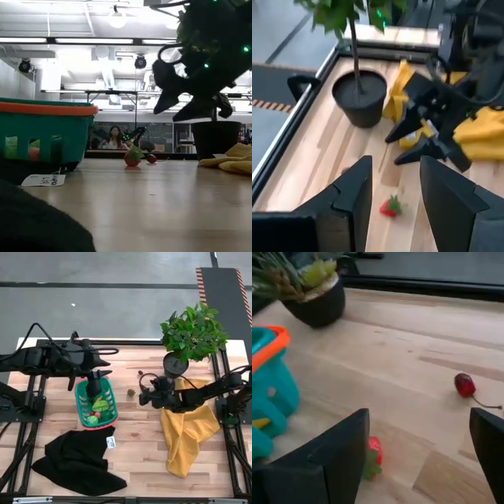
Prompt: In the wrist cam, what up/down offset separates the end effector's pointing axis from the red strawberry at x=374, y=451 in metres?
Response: 0.065 meters down

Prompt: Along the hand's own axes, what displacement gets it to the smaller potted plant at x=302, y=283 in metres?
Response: 0.162 meters left; 0.070 meters up; 0.277 meters forward

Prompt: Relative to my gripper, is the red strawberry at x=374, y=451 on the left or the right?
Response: left

